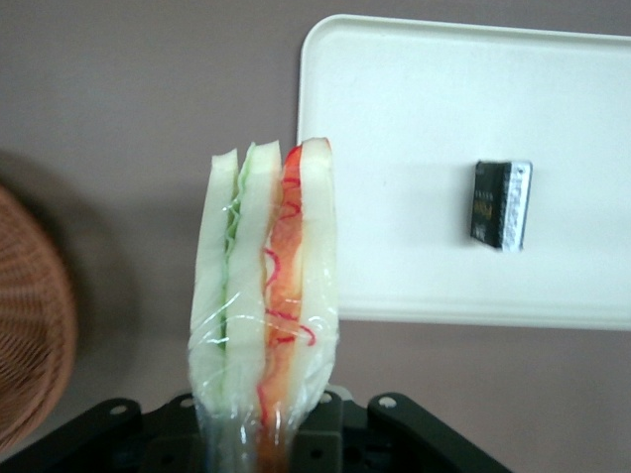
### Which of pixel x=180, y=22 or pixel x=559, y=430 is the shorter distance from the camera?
Pixel x=180, y=22.

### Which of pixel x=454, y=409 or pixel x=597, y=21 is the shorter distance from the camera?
Pixel x=597, y=21.

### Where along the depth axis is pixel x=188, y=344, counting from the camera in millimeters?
377 millimetres.

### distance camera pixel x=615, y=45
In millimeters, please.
339 millimetres.

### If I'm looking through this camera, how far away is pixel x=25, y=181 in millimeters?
352 millimetres.

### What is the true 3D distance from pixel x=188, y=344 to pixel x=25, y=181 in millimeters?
211 millimetres.

